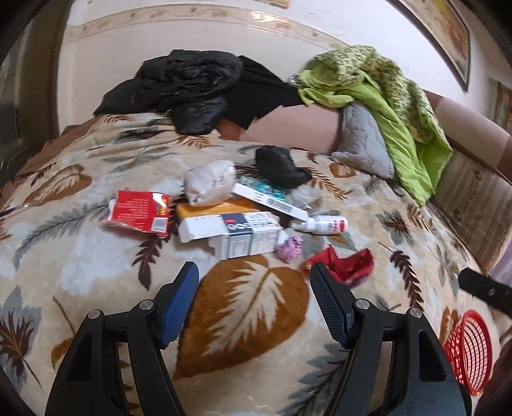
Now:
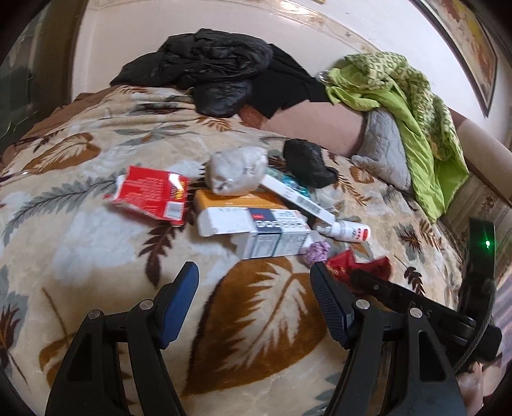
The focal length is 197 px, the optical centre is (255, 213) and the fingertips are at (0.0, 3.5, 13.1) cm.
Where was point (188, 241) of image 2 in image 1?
[174, 248]
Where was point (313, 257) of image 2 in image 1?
[286, 251]
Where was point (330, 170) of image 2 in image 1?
[301, 170]
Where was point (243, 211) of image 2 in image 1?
[217, 218]
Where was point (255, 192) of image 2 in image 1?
[229, 200]
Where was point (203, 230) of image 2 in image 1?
[183, 237]
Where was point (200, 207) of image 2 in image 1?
[180, 219]
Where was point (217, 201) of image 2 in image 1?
[195, 212]
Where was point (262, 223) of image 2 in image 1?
[233, 226]
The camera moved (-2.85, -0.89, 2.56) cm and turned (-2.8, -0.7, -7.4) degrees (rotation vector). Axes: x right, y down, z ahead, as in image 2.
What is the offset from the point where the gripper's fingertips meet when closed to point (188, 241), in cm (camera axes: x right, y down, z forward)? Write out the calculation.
Match in image 1: (174, 248)
Lens distortion: too large to triangulate
Estimated depth ≈ 18.5 cm
Right of the camera ≈ -6.5 cm
Down from the camera ≈ 2.7 cm
From the fingertips = (right, down, depth) - fingertips = (-6.5, 2.7, 18.5) - (0.0, 3.5, 13.1) = (-6.5, -0.8, 5.4) cm
Between the fingers? no
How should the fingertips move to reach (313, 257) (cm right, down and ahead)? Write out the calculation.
Match in image 1: (286, 251)
Lens distortion: too large to triangulate
Estimated depth ≈ 20.8 cm
Right of the camera ≈ 6.5 cm
Down from the camera ≈ 4.9 cm
From the fingertips = (right, down, depth) - fingertips = (6.5, 4.9, 20.8) - (0.0, 3.5, 13.1) = (6.5, 1.4, 7.7) cm
Between the fingers? no
